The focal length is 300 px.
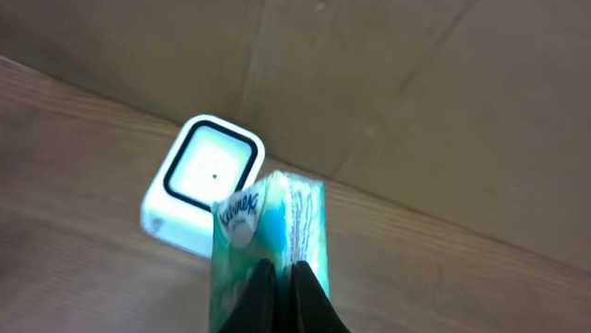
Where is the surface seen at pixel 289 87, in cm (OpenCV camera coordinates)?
(-0.6, -8.1, 31.4)

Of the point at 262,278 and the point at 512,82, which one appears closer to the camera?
the point at 262,278

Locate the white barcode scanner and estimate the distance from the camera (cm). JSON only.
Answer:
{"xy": [206, 175], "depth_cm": 29.4}

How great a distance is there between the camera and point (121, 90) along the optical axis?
0.387m

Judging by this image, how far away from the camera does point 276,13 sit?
0.251 meters

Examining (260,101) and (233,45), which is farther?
(260,101)

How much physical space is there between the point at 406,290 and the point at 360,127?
20.9 centimetres

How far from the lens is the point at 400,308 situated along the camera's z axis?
1.182 ft

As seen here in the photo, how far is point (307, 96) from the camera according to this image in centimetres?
31.8

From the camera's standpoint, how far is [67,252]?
0.297 meters

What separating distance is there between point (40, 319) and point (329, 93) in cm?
33.8

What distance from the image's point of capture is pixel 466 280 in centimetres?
40.3

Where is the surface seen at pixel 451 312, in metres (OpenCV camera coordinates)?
(0.193, 0.180, 0.375)

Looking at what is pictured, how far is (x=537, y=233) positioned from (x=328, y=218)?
0.290m

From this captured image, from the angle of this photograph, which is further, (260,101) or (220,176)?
(260,101)

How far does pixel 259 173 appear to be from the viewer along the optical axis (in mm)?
401

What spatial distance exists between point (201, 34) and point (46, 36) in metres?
0.209

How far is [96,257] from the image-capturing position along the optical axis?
0.988ft

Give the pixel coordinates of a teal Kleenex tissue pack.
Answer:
(267, 231)
